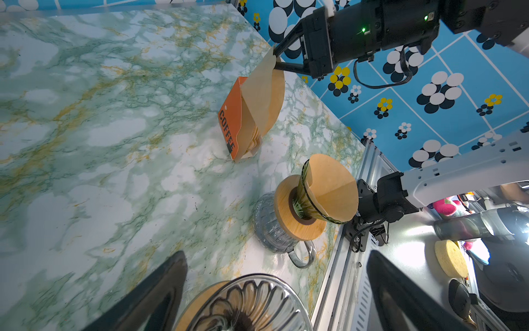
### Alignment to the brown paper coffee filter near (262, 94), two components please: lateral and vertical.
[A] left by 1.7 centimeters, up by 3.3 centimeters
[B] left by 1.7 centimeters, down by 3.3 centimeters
[A] left by 1.7 centimeters, up by 3.3 centimeters

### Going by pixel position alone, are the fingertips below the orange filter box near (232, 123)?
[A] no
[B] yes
[B] yes

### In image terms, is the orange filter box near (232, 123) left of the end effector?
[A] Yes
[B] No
[A] Yes

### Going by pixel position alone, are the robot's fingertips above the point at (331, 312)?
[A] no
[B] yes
[B] yes

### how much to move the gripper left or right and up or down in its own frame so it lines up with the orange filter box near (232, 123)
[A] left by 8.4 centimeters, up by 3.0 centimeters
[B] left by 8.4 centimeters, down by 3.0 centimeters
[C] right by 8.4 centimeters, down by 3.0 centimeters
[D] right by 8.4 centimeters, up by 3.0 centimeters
[B] left by 8.4 centimeters, down by 3.0 centimeters

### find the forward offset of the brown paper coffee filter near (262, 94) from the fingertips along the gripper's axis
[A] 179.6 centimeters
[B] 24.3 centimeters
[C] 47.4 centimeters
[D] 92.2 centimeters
[B] 24.3 centimeters

